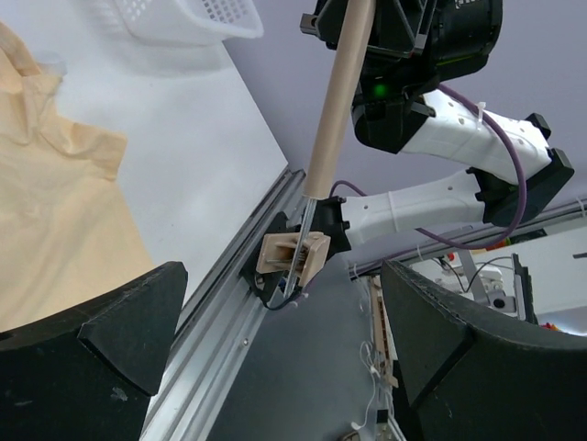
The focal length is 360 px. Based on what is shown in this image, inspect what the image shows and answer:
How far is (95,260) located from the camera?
0.337 meters

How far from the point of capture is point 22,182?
298 mm

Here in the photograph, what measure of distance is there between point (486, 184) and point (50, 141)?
0.492 metres

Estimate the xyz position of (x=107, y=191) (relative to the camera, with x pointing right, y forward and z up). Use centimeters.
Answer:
(-19.6, 37.1, 3.6)

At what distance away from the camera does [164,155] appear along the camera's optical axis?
1.537 feet

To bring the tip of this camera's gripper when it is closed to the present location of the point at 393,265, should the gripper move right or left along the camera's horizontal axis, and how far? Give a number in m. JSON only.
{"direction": "right", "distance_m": 0.041}

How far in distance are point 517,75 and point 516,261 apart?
0.350m

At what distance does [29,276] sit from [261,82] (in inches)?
24.49

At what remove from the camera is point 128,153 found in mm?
416

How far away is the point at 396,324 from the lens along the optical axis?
124mm

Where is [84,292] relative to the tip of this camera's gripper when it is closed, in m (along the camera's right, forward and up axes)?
(-0.183, 0.169, -0.043)

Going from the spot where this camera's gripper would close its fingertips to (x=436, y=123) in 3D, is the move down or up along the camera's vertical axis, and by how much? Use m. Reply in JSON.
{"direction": "up", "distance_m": 0.118}

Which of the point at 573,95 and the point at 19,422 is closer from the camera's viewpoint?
the point at 19,422

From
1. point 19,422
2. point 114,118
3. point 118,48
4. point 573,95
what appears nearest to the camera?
point 19,422

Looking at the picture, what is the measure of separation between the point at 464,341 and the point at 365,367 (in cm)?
82.1

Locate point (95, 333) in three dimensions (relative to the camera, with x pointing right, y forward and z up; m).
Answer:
(-0.047, 0.083, -0.025)

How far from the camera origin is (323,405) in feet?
2.011

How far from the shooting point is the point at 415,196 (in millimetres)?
504

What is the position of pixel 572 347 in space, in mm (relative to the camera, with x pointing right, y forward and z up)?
(37, 47, -16)

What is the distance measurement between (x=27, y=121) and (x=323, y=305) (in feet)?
1.891

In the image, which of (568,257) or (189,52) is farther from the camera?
(568,257)

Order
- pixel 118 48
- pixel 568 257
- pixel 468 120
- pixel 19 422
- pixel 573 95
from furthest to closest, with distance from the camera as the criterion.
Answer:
pixel 568 257
pixel 573 95
pixel 118 48
pixel 468 120
pixel 19 422

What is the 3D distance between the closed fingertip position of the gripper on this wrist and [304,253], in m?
0.030

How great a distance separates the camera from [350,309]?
0.866 m

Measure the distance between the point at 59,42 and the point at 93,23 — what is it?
2.83 inches

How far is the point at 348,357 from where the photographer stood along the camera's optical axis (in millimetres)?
767
